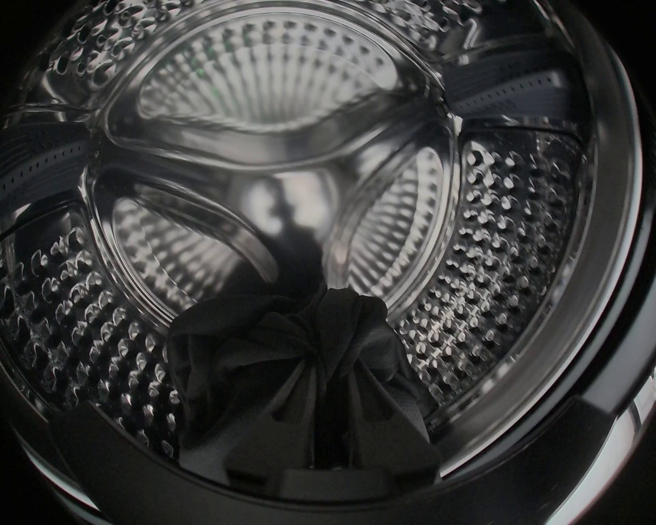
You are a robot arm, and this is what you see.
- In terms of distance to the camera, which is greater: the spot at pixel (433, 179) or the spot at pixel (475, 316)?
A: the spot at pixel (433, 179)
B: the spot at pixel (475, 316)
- A
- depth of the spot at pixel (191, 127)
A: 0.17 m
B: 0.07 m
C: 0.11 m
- C
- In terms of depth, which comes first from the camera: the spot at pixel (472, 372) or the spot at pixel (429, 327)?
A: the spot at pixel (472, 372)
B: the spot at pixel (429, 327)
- A
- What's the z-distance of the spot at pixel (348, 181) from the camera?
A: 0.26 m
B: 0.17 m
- B
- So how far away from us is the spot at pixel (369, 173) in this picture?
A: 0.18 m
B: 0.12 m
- A
